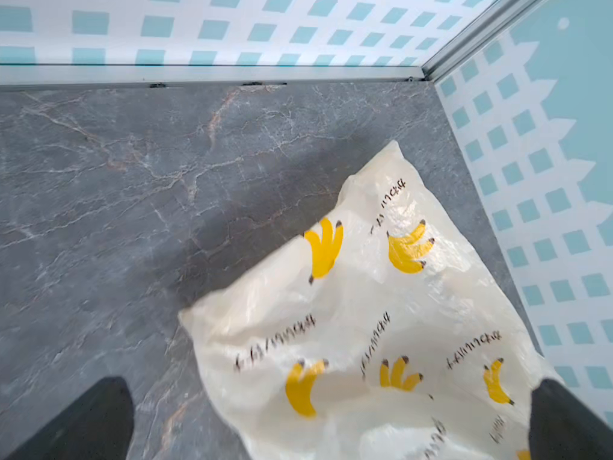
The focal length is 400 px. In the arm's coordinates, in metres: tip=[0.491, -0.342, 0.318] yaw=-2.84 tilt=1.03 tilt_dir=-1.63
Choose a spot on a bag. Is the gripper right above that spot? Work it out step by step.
Bag: at (365, 325)
Spot straight below the gripper: (130, 400)
Offset right in the image ≈ 0.190 m
Offset up in the image ≈ 0.059 m
Image right, in the arm's axes = (cos(yaw), sin(yaw)) = (cos(-2.84), sin(-2.84)) = (-0.955, -0.297)
Image up, in the arm's axes = (-sin(yaw), cos(yaw)) = (0.297, -0.955)
Move = offset right * image right + offset up * image up = 0.190 * (-0.955, -0.297) + 0.059 * (0.297, -0.955) = (-0.164, -0.113) m
Goal = tip + move = (0.491, -0.342) + (-0.164, -0.113) = (0.327, -0.455) m
Length of the move = sqrt((-0.164)^2 + (-0.113)^2) = 0.199 m
Lined up (within 0.02 m)? 0.199 >= 0.02, so no
